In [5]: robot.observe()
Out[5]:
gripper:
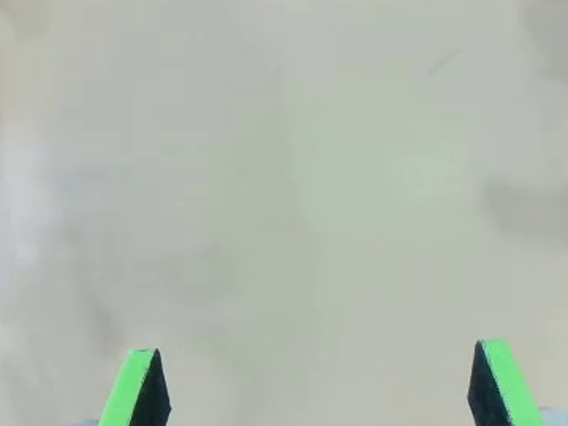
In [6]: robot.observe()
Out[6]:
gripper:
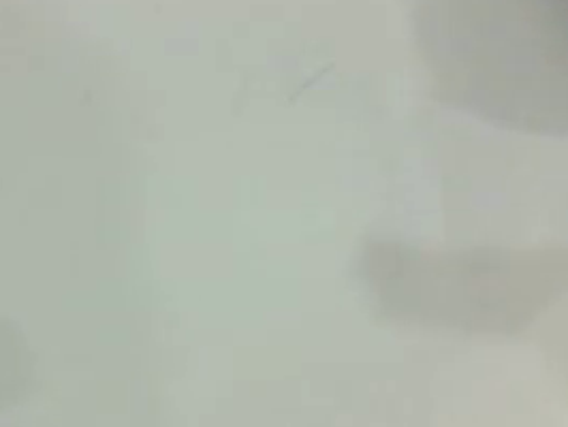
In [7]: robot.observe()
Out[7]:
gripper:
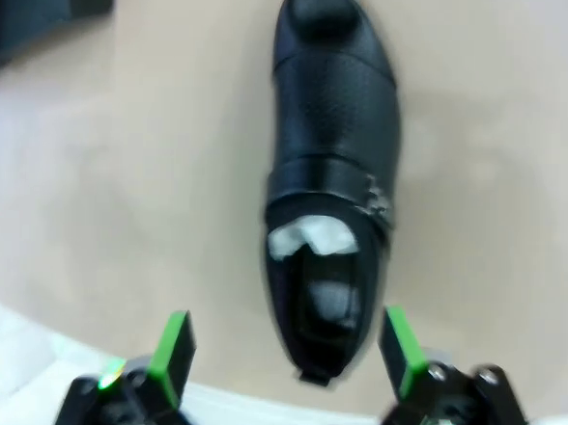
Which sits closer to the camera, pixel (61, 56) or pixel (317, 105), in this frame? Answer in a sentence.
It looks like pixel (317, 105) is nearer.
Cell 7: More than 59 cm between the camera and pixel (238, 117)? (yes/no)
No
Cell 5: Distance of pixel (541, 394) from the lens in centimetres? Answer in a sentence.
Pixel (541, 394) sits about 34.7 cm away.
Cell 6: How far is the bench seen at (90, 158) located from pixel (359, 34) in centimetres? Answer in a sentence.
It comes to 15.2 cm.
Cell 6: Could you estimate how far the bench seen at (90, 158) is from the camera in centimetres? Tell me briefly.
About 39.4 cm from the camera.
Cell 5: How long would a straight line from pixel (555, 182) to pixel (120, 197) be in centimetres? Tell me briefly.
Around 34.5 cm, point to point.
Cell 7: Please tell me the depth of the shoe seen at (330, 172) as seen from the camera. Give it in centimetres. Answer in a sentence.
It's about 18.7 cm away.
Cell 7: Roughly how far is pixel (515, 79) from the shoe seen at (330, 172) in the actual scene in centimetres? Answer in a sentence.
The distance is about 17.0 cm.
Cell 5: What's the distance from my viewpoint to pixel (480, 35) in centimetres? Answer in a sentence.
It's roughly 33.2 cm from the lens.
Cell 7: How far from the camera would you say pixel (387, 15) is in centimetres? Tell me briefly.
Estimated at 22.6 cm.
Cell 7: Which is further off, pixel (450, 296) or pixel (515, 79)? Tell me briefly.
pixel (450, 296)
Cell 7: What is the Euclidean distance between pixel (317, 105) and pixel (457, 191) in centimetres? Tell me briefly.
Close to 12.8 cm.
